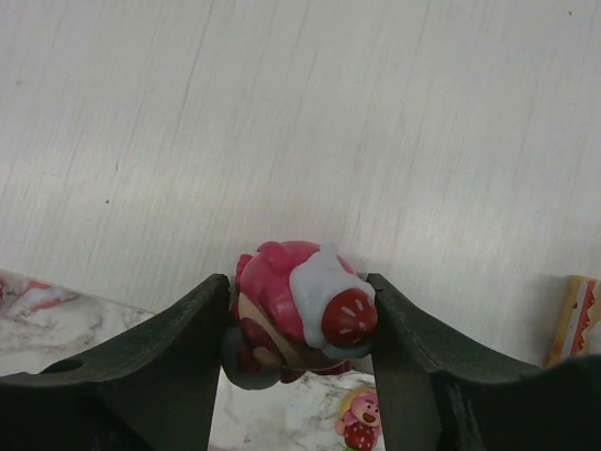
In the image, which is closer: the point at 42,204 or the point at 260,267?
the point at 260,267

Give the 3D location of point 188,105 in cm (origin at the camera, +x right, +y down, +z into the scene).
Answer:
(-4.2, -4.5, 16.2)

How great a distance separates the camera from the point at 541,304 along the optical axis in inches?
5.96

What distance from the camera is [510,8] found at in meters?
0.159

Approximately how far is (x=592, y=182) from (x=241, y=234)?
0.130 metres

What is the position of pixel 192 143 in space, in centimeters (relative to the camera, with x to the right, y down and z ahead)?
(-4.0, -3.0, 16.1)

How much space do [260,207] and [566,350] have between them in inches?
4.53

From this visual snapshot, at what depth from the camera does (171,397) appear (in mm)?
84

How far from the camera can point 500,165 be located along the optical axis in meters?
0.155

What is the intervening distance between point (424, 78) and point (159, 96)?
0.326ft

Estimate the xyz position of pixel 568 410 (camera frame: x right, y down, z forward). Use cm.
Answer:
(2.1, 1.5, 3.3)

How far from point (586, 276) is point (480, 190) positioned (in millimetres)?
47

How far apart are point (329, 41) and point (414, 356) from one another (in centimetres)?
12.6

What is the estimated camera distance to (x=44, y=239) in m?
0.161

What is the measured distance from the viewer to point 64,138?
164 mm

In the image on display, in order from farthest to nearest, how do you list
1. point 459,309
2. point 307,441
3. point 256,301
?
point 307,441, point 459,309, point 256,301

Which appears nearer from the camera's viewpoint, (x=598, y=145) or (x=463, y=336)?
(x=463, y=336)

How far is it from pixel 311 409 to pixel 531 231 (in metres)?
0.405

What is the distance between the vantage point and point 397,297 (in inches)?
4.48

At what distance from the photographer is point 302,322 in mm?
106

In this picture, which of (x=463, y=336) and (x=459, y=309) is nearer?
(x=463, y=336)

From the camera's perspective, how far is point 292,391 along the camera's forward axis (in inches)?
19.51

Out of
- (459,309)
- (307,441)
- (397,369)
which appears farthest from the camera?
(307,441)
